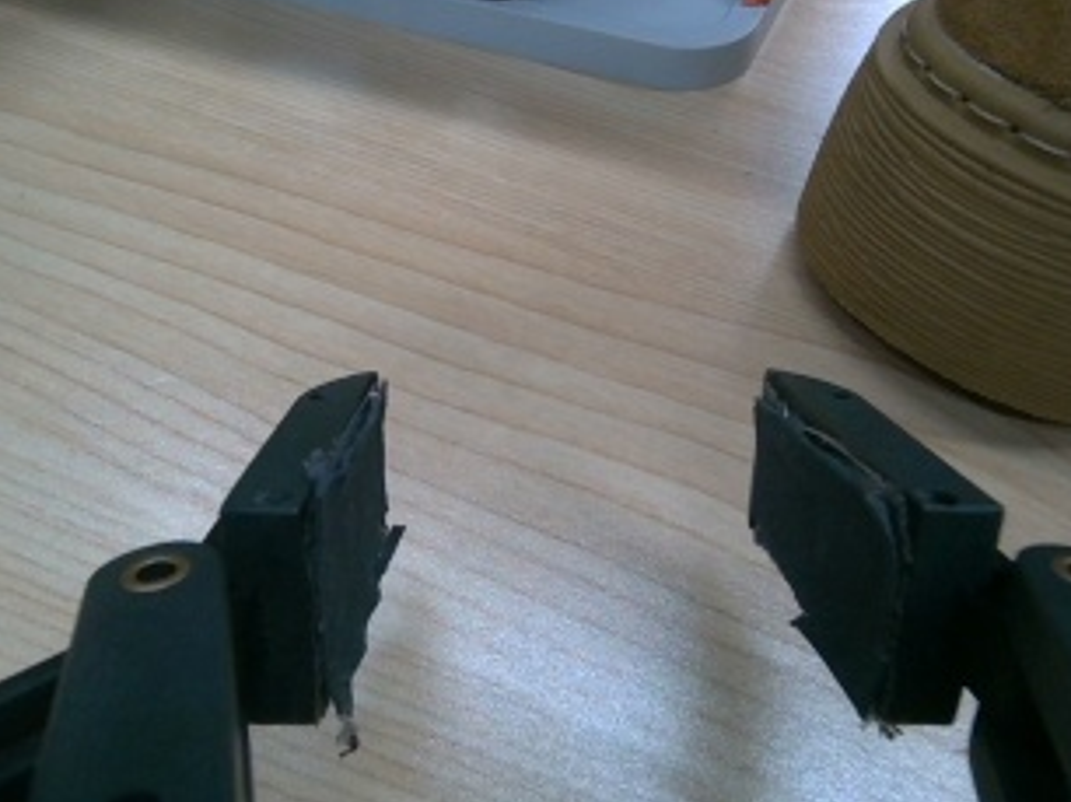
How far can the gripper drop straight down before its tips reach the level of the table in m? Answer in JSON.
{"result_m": 0.022}

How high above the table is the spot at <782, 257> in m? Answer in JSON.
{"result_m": 0.000}

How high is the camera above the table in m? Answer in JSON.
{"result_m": 0.116}

